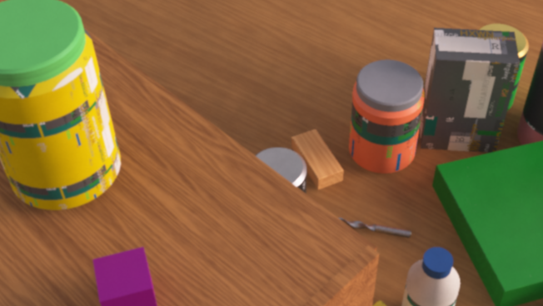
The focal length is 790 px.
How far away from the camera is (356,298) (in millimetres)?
588

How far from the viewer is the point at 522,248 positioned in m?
0.900

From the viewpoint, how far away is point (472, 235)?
3.013 ft

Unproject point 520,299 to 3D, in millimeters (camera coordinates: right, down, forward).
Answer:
(282, 166, 889)

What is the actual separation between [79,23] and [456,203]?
0.562 m

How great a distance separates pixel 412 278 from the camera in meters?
0.817

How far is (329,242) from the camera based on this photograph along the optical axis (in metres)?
0.580

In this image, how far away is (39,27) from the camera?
1.731ft

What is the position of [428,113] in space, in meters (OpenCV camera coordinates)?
(0.201, -0.050, 1.009)

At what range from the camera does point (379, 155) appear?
1.001m

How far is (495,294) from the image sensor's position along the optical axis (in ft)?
2.923

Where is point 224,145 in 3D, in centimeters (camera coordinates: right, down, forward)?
(-3.8, -0.6, 64.6)

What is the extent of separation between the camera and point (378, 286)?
3.020 feet
